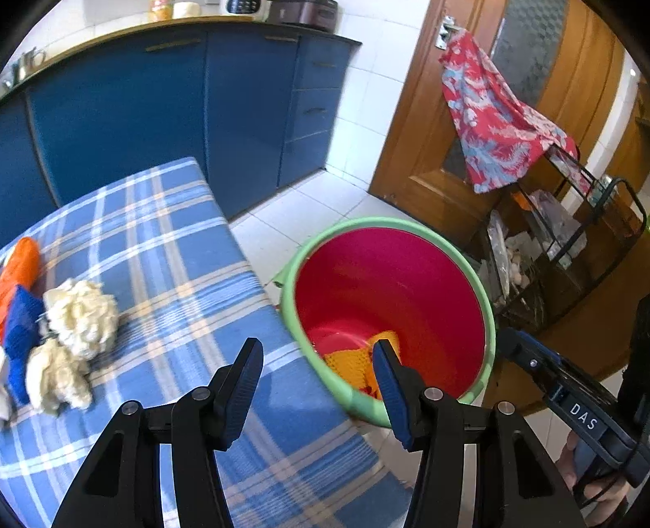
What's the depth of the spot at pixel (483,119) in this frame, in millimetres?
634 mm.
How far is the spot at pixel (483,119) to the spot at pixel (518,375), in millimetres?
876 mm.
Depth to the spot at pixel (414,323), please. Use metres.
0.39 m.
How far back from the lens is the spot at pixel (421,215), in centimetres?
124 cm.
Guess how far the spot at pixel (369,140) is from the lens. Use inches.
47 in.
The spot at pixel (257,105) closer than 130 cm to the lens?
Yes.
